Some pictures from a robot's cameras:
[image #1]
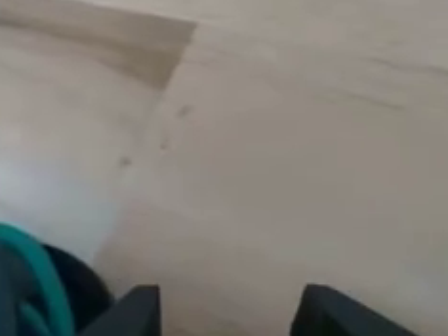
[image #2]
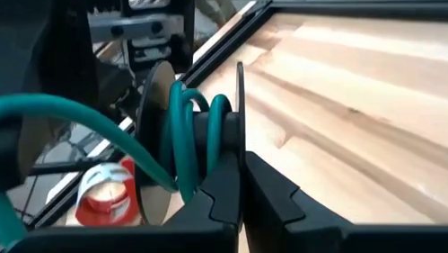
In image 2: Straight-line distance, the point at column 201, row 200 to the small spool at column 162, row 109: 0.059 m.
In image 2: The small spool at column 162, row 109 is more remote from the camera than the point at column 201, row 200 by 0.051 m.
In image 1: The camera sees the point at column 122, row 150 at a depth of 0.141 m.
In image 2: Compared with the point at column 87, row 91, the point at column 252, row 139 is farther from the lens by 0.271 m.
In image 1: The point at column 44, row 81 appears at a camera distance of 0.160 m.
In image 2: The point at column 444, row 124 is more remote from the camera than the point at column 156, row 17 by 0.106 m.
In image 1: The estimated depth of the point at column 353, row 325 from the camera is 0.085 m.
